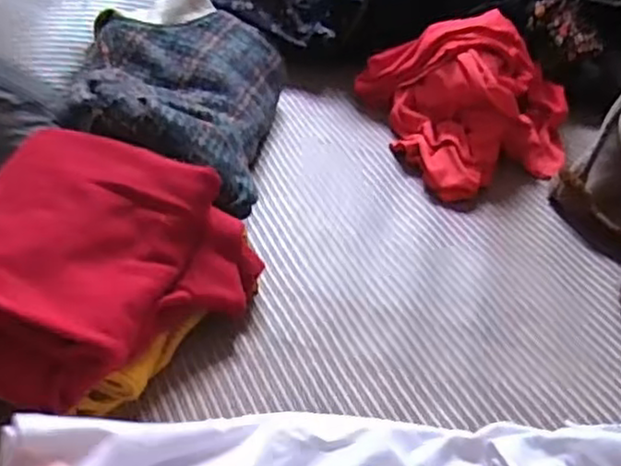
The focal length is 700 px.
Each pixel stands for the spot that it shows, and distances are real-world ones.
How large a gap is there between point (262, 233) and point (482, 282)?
0.753ft

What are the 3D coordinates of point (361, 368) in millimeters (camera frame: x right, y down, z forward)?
(45, 120, 618)

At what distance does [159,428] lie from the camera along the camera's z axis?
1.515ft

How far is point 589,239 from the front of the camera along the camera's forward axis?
76.2cm

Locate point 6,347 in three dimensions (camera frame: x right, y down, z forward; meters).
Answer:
(-0.220, 0.083, 0.505)

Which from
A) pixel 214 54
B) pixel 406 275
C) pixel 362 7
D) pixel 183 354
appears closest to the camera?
pixel 183 354

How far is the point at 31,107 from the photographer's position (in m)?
0.768

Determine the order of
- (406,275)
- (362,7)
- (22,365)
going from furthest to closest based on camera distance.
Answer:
(362,7) → (406,275) → (22,365)

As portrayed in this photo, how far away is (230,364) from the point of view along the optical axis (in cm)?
60.9

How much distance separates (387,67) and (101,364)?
547mm

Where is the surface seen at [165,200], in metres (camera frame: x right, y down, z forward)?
(-0.121, -0.027, 0.581)

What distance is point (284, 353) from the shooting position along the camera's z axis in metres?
0.624

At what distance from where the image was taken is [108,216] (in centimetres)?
55.2

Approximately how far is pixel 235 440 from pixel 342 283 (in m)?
0.230

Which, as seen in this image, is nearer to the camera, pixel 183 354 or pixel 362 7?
pixel 183 354

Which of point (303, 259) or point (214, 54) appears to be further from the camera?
point (214, 54)

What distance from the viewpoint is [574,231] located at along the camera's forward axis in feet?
2.523

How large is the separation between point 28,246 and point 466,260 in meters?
0.428

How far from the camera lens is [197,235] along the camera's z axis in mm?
603

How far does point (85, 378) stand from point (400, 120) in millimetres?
520

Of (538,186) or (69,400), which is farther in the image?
(538,186)

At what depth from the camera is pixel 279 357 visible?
620mm

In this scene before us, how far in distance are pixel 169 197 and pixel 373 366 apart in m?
0.231
